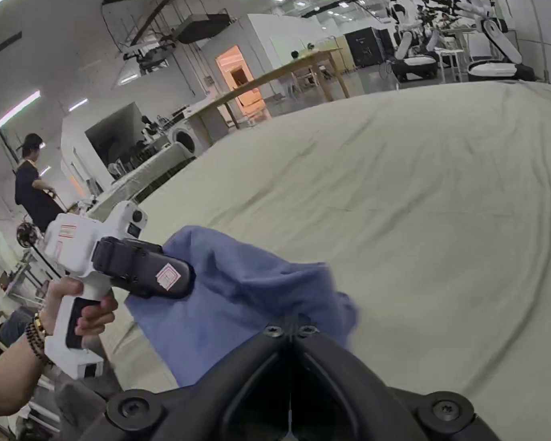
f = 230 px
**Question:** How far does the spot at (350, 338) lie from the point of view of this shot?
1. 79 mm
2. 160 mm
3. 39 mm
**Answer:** 2.

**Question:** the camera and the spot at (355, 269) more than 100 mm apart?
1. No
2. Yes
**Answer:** 2.

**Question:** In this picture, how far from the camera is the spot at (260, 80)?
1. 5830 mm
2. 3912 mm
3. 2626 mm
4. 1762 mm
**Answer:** 4.

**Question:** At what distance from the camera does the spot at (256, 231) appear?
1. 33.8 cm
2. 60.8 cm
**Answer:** 1.

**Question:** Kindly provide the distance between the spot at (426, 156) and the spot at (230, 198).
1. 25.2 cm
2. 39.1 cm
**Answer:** 2.

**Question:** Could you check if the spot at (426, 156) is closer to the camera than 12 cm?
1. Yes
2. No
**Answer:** 2.

